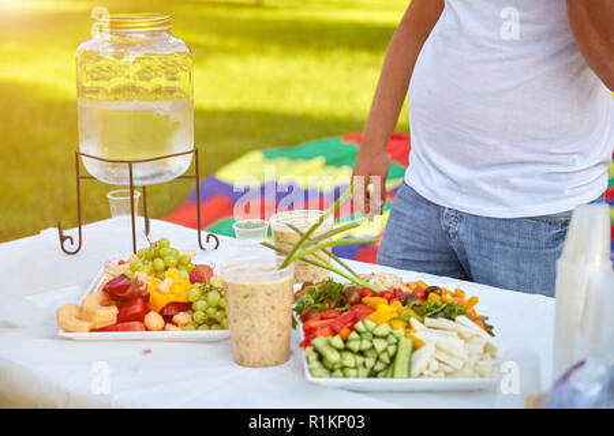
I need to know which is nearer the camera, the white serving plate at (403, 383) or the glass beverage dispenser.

The white serving plate.

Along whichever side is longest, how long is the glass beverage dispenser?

0.30 m.

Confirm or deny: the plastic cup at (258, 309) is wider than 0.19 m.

No.

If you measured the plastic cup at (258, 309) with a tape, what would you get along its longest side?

0.15 m.

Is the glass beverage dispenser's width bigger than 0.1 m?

Yes.

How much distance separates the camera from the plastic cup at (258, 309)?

1.71 m.

